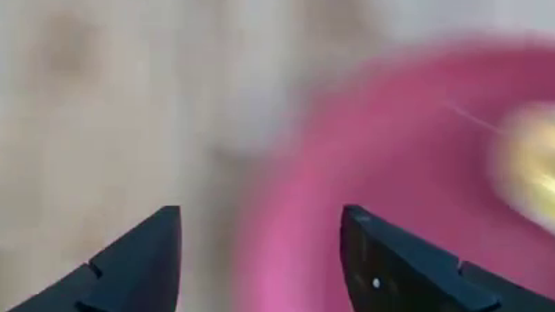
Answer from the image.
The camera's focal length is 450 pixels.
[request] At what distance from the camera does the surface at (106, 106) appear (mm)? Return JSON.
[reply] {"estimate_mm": 200}
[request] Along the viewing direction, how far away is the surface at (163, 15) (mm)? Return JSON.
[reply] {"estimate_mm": 204}
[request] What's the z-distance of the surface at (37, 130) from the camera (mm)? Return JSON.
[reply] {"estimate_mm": 199}
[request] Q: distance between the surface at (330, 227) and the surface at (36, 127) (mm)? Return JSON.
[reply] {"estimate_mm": 142}
